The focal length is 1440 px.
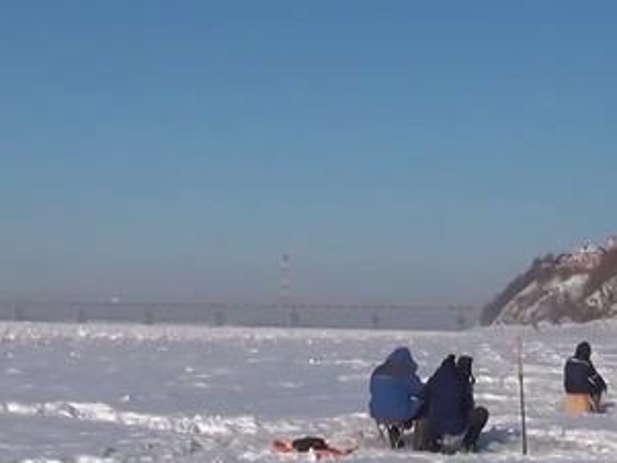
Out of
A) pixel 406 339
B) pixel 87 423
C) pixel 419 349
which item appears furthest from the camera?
pixel 406 339

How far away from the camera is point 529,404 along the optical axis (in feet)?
77.1

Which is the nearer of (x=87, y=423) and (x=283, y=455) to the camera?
(x=283, y=455)

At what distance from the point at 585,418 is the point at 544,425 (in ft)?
3.97

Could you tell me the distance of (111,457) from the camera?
14911 mm

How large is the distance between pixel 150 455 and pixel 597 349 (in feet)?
122

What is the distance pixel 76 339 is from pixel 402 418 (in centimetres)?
3544

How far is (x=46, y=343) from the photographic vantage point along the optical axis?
46.3 metres

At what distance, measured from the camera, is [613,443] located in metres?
17.4

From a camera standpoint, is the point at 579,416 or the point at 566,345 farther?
the point at 566,345

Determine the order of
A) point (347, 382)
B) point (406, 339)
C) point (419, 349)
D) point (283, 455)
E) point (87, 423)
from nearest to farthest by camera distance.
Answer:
point (283, 455), point (87, 423), point (347, 382), point (419, 349), point (406, 339)

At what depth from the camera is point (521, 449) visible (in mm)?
16826

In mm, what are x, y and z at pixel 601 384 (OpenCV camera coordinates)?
(4422, 2309, 22006)

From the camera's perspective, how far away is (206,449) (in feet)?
53.0

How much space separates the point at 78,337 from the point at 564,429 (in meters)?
36.4

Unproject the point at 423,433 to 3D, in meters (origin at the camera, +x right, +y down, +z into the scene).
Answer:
(1.31, 2.31, 16.51)

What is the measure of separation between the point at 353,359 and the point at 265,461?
2447cm

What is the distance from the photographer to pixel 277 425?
63.6ft

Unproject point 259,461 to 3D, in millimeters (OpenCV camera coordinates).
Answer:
(-511, 2392, 14897)

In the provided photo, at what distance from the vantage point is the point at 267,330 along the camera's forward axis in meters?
67.9

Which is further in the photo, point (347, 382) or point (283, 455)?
point (347, 382)

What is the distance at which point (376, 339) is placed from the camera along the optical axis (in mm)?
59727

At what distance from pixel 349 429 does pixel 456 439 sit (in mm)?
2132
